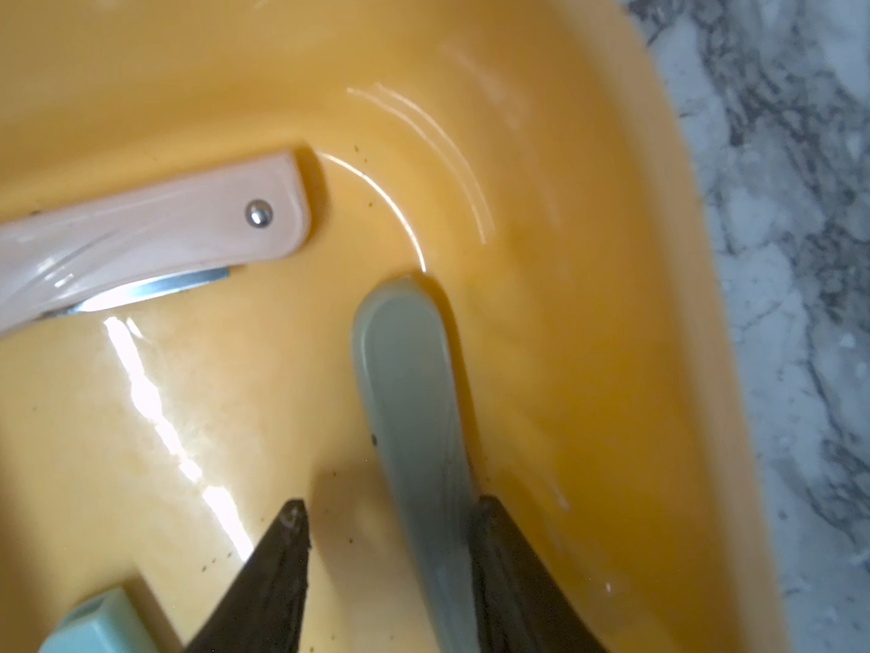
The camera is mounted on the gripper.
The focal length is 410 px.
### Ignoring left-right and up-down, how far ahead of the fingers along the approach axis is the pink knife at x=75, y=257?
2.0 centimetres

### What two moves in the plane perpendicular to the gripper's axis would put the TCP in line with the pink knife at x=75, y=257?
6.7 centimetres left; 5.4 centimetres up

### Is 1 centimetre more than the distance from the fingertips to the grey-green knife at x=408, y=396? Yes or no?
no

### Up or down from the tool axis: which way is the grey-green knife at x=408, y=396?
up

